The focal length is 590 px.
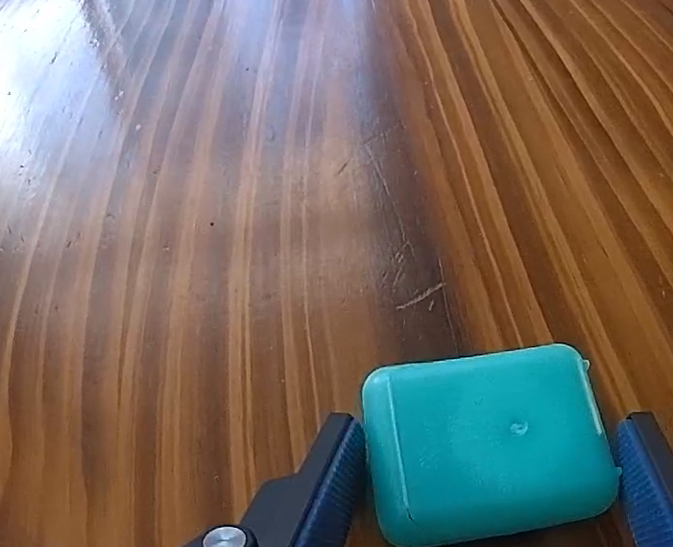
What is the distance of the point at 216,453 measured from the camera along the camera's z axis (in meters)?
0.134

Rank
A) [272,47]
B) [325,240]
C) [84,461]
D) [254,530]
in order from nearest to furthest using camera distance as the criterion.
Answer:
[254,530] → [84,461] → [325,240] → [272,47]

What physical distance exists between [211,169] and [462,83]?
0.317 ft

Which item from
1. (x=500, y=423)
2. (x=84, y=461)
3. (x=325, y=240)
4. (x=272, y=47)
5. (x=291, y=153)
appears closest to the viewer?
(x=500, y=423)

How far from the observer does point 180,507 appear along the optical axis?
0.414 ft

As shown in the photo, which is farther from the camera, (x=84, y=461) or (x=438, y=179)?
(x=438, y=179)

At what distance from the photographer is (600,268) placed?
0.151 metres

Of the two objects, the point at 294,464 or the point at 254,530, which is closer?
the point at 254,530

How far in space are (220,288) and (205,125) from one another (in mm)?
76

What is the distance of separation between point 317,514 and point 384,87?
0.539ft

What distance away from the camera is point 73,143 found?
0.217 meters

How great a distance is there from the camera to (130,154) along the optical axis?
0.676ft

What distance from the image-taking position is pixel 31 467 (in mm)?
136

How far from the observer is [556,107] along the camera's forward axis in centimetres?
19.7

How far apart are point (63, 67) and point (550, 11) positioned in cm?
23.8

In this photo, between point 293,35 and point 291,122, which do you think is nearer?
point 291,122

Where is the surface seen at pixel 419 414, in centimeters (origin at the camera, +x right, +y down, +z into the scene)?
(1.6, 2.9, 11.7)

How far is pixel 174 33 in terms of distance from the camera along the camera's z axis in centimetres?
26.2

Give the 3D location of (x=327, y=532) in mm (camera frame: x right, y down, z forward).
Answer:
(-3, 43, 93)

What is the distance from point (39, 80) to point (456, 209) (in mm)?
219

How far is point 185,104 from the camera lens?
0.727 ft

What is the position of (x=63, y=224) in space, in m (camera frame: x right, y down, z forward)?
(-0.096, -0.016, 0.189)

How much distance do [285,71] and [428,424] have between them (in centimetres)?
16.1
